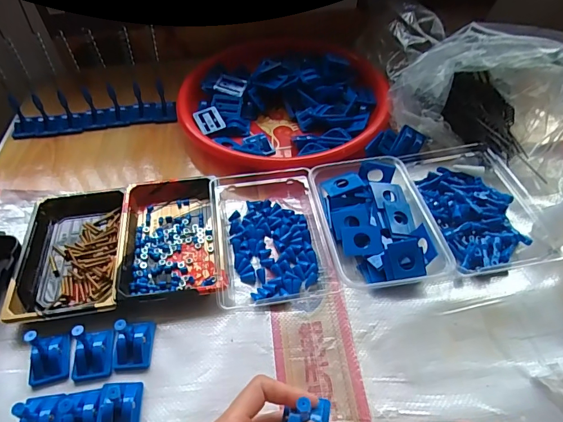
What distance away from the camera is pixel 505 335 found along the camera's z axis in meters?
0.386

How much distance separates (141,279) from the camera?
1.372ft

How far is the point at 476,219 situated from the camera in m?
0.463

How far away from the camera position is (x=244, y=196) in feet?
1.657

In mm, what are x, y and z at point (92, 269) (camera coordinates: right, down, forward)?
(-204, 63, 427)

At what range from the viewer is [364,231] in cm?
43.3

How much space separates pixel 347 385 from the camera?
13.80 inches

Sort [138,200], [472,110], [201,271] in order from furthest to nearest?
1. [472,110]
2. [138,200]
3. [201,271]

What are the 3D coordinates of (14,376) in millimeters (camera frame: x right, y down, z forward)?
(-245, 151, 361)

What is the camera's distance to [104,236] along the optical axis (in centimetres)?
45.9

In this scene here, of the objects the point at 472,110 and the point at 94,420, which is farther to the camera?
the point at 472,110

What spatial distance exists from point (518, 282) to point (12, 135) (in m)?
0.693

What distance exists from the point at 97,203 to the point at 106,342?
19.4cm

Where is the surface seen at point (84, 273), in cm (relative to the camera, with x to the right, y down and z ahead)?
(-21.1, 6.7, 42.5)

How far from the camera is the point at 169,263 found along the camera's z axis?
1.427 feet

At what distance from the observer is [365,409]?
1.111ft

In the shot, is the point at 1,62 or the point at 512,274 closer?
the point at 512,274

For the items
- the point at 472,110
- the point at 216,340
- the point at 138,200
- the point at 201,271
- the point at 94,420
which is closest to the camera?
the point at 94,420

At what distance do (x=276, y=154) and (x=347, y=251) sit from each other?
19.0cm

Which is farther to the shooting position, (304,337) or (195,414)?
(304,337)

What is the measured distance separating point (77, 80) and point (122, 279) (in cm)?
33.1

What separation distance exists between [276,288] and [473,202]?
246 millimetres

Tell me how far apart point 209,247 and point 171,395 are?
15.8 centimetres
